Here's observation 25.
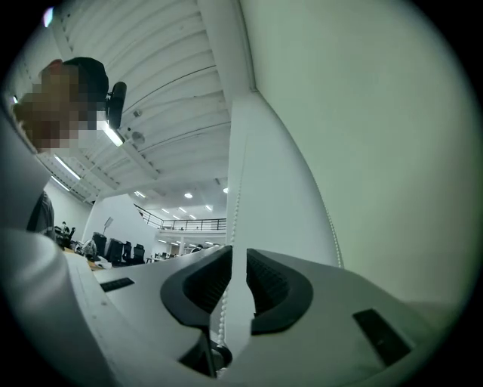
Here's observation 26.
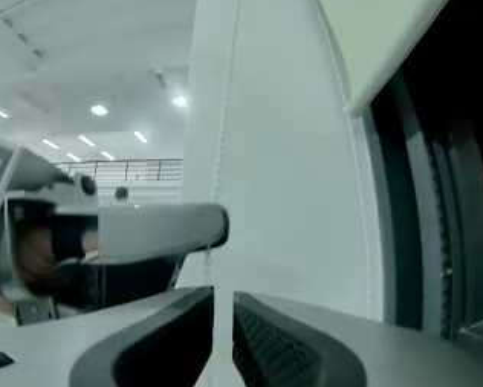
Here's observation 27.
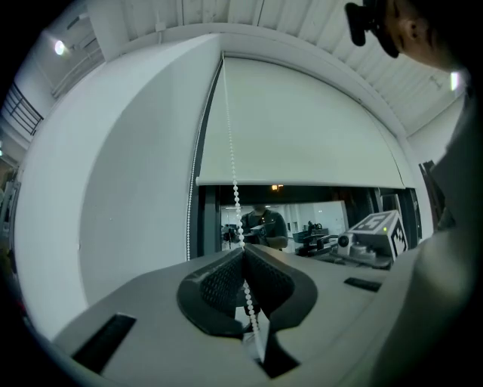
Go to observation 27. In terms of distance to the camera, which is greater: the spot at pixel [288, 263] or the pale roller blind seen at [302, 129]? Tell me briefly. That would be the pale roller blind seen at [302, 129].
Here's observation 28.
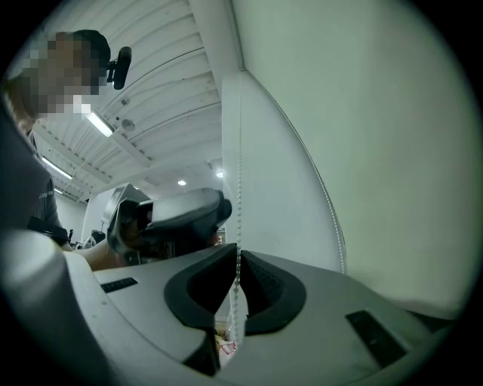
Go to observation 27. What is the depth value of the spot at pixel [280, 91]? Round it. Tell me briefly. 0.5 meters.
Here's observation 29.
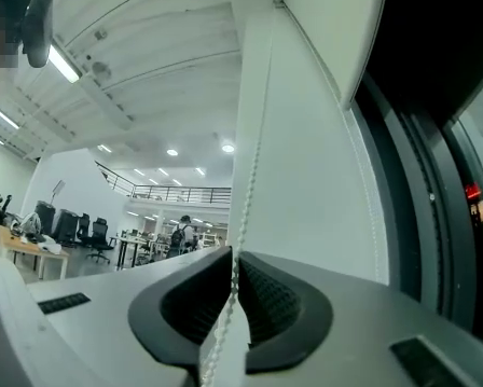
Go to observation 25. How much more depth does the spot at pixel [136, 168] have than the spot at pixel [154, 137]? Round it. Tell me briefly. Something like 0.5 meters.
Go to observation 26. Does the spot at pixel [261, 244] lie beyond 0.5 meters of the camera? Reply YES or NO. NO
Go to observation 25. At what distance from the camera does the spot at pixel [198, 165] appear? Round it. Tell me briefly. The depth is 2.0 meters.
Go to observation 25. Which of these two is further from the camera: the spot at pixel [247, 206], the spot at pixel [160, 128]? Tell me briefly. The spot at pixel [160, 128] lies farther out.
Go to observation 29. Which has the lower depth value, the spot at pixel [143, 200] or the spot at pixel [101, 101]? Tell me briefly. It's the spot at pixel [101, 101].
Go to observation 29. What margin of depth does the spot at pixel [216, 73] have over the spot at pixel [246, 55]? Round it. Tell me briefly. It's 0.9 meters farther away.
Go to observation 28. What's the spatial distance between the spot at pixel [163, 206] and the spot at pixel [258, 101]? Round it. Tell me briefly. My estimate is 0.5 meters.
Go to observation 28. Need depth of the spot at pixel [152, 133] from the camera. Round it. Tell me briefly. I'd estimate 1.5 meters.
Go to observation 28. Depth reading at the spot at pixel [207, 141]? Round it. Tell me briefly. Looks like 1.8 meters.
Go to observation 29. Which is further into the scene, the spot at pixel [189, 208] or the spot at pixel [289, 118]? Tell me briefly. The spot at pixel [189, 208].
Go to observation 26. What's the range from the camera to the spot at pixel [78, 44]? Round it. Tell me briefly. It's about 1.5 meters away.
